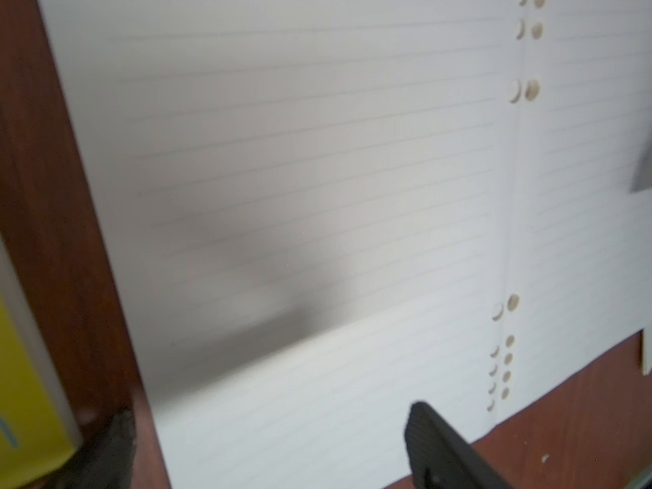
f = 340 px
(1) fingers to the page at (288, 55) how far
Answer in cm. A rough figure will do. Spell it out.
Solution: Nine centimetres.
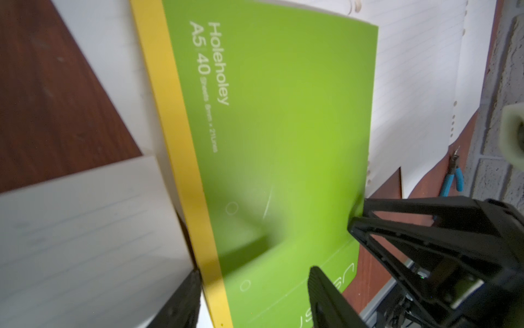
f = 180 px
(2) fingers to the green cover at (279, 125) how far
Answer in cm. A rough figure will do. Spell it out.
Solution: Seven centimetres.
